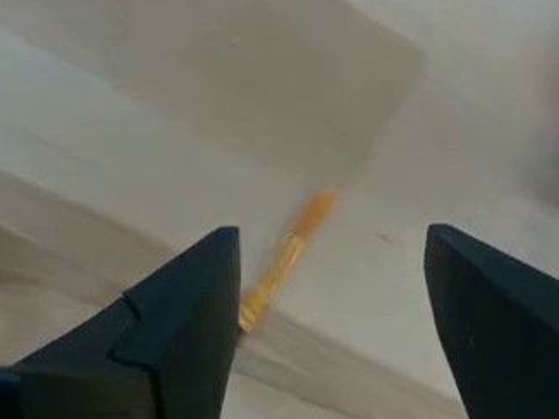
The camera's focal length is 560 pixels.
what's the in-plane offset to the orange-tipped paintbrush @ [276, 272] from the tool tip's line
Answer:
Left by 1.5 centimeters, down by 2.2 centimeters
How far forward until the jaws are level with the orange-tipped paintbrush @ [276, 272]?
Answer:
2.8 centimeters
